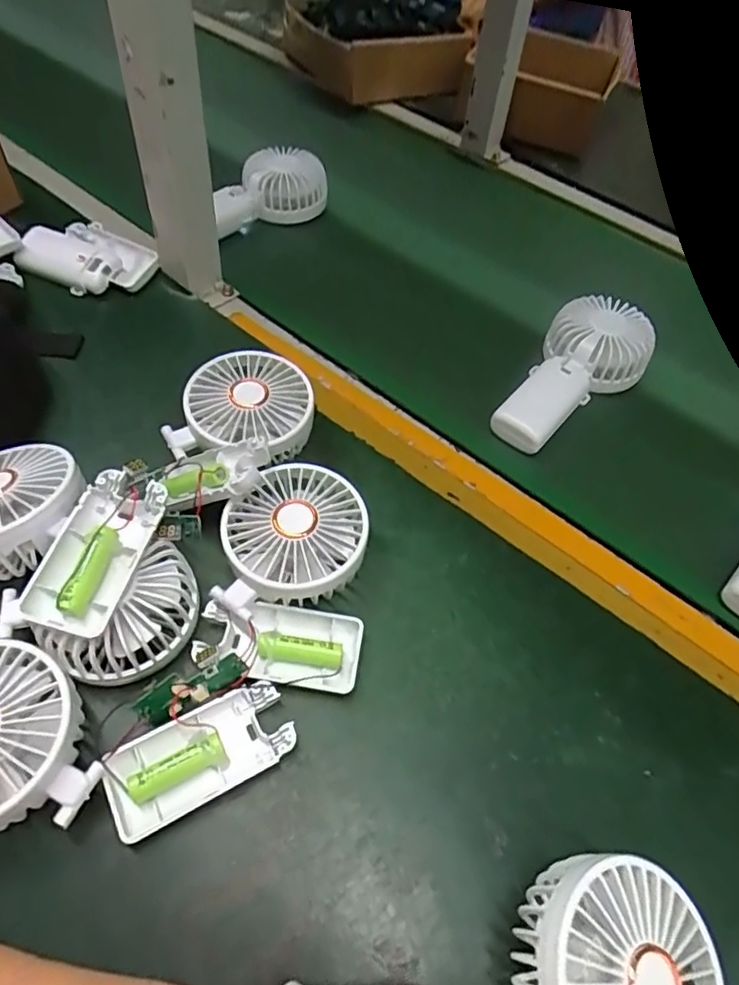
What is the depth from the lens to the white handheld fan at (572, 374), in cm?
49.7
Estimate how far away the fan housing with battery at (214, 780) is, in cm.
31.8
